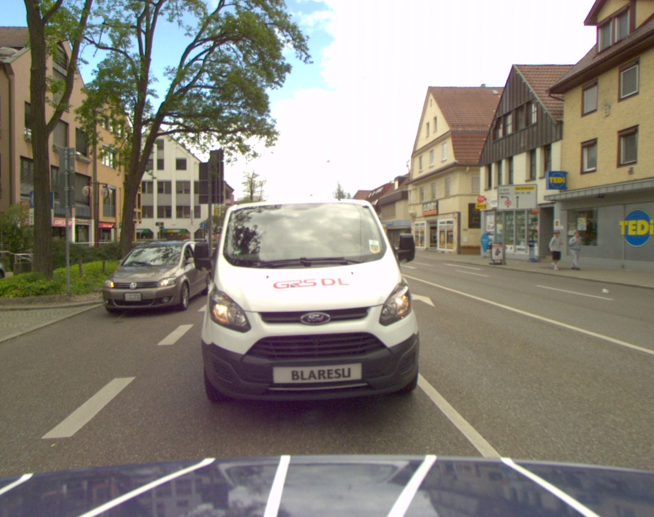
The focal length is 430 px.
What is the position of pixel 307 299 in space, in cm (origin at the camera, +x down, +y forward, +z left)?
(33, 349, 18)

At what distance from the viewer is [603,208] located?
1987cm

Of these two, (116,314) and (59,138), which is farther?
(59,138)

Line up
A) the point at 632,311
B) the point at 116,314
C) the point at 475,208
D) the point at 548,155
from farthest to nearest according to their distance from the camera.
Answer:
the point at 475,208 → the point at 548,155 → the point at 632,311 → the point at 116,314

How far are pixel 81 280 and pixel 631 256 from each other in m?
20.4

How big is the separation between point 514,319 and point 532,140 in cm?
1981

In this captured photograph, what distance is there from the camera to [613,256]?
19478 mm

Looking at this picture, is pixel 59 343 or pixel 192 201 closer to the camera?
pixel 59 343

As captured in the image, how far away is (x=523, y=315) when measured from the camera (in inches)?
349

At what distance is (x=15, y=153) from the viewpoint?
73.7 feet

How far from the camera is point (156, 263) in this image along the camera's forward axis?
11.5 meters

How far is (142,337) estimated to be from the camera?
729 cm

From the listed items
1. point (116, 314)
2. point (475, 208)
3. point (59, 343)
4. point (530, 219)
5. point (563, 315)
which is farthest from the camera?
point (475, 208)

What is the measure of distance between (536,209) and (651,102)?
6.03 meters

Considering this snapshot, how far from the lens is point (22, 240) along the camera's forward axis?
777 inches

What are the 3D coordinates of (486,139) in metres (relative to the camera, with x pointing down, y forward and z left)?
(-9.64, 35.68, -12.61)

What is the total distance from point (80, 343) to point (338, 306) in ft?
18.6

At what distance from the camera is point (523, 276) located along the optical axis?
1820 centimetres

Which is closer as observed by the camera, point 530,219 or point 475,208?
point 530,219

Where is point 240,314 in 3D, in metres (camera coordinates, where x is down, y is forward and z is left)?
(0.44, 3.36, 0.70)

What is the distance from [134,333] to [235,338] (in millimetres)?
5126

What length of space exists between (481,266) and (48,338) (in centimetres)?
2103

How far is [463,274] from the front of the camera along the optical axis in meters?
18.5
